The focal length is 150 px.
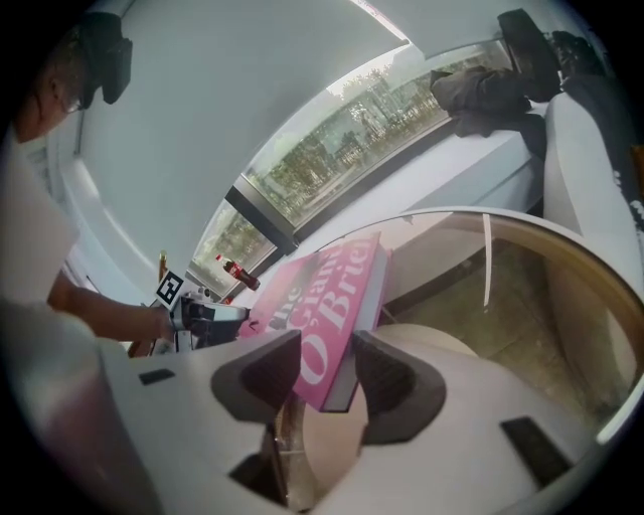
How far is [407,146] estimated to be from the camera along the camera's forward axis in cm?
47.0

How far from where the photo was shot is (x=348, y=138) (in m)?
0.53

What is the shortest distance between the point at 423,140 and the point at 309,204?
1.825 feet

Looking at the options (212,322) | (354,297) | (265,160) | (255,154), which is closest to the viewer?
(354,297)

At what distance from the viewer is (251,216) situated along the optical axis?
0.59 m

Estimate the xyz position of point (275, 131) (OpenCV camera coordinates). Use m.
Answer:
(-0.154, -0.383, 0.380)

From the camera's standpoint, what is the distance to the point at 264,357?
0.06 meters

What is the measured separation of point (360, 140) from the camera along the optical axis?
53.3 cm

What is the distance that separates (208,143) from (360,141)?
582 mm

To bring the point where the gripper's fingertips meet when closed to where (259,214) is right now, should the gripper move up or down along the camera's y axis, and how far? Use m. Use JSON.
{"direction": "up", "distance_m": 0.223}

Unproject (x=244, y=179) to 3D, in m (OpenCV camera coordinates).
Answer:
(-0.366, -0.342, 0.597)

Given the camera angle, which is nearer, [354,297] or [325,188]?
[354,297]

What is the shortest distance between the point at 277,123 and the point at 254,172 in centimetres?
30.1

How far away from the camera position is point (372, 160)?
0.57 meters

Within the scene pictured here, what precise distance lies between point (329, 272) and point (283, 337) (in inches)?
3.64

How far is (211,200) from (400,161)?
2.497ft

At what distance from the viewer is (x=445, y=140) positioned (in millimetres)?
409

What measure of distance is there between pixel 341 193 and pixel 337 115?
0.32 meters

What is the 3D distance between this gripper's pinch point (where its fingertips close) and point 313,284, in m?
0.08

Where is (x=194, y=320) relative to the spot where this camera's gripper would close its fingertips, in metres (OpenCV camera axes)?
(-0.213, 0.057, 0.092)

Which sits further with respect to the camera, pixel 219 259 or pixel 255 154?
pixel 219 259

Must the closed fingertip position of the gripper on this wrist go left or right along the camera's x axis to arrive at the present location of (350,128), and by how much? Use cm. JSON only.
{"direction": "right", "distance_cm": 10.9}

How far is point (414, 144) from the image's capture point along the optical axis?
1.501ft

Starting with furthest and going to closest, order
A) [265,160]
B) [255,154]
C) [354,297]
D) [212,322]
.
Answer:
[265,160] → [255,154] → [212,322] → [354,297]

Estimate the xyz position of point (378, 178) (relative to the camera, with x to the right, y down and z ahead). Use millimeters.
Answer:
(211, -303, 546)

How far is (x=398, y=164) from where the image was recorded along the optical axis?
50.8cm

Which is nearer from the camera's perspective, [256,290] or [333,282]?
[333,282]
